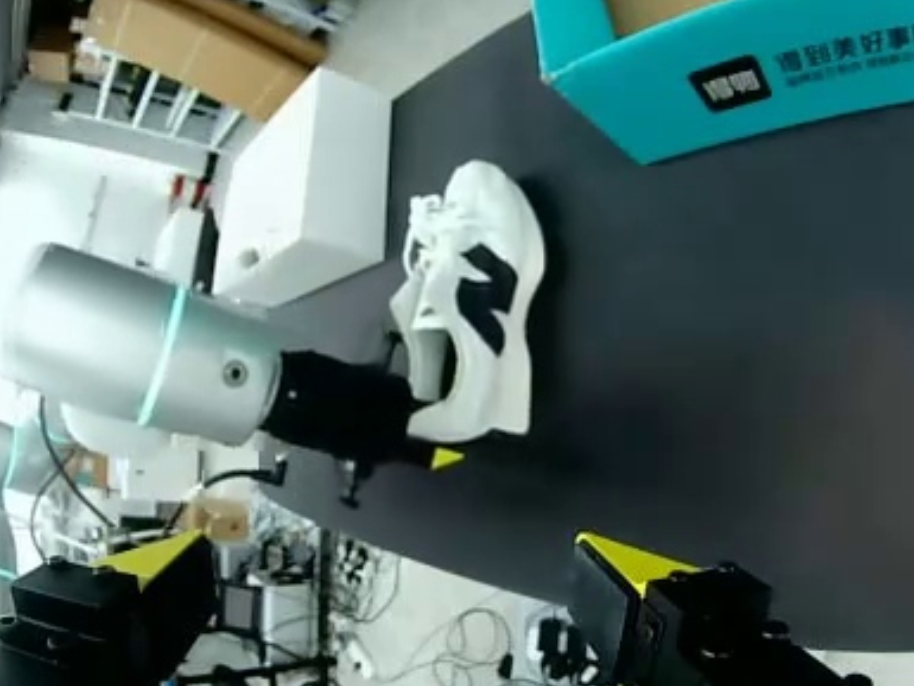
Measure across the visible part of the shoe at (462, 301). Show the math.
Physical size ≈ 12.6 cm
Endpoints: (395, 295), (528, 308)
Apparent size = √((528 - 395)² + (308 - 295)²) = 134 px
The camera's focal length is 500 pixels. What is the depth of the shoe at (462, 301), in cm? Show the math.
Depth = focal length × physical size / apparent size = 500 × 12.6 / 134 = 47.0 cm
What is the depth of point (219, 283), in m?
0.929
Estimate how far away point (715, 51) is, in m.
0.237
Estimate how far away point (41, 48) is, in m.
3.142
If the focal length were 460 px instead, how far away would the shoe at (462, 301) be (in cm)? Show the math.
Depth = focal length × physical size / apparent size = 460 × 12.6 / 134 = 43.3 cm
